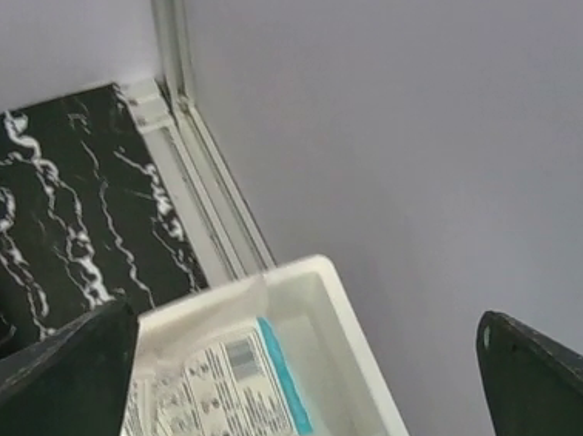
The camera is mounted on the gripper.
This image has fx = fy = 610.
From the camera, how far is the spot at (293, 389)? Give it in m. The spot at (293, 389) sits about 0.287m away.
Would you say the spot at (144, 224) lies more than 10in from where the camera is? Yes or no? yes
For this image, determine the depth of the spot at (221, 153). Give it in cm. That's 70.8cm.
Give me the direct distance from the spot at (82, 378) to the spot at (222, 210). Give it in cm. Somewhere around 55.3cm.
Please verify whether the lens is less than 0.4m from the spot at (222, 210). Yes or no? no
